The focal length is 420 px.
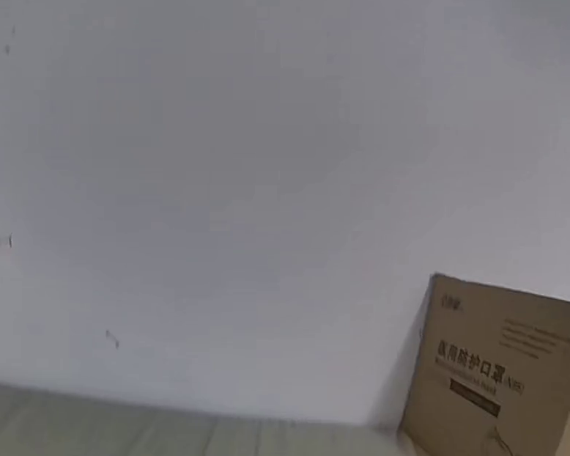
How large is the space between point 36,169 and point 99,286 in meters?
0.361

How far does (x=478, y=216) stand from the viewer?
4.312 feet

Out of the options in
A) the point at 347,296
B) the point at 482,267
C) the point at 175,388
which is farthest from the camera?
the point at 482,267

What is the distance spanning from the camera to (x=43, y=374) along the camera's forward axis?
942 millimetres

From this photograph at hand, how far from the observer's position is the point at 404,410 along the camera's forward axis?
123.6 cm

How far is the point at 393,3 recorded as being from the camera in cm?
124.5

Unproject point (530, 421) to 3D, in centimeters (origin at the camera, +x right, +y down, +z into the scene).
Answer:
(56.2, 37.6, 76.0)

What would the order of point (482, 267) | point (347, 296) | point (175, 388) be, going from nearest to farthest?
point (175, 388) → point (347, 296) → point (482, 267)

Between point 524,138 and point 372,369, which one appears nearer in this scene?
point 372,369

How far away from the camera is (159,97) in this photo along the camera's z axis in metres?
1.053

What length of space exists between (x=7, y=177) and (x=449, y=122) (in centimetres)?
131.2

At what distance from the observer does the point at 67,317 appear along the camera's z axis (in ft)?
3.187

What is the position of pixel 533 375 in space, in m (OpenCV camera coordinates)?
(0.567, 0.287, 0.798)

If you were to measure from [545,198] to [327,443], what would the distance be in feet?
3.840

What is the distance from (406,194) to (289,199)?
370 millimetres

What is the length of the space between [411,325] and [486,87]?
848mm

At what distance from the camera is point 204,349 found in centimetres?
107.1

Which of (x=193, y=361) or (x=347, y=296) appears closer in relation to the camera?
(x=193, y=361)

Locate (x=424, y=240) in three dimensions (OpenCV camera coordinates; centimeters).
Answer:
(43.0, 2.4, 125.9)

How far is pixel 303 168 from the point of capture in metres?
1.155

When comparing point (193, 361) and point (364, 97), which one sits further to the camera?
point (364, 97)

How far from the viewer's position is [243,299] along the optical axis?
43.47 inches

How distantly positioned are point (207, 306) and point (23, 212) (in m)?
0.561
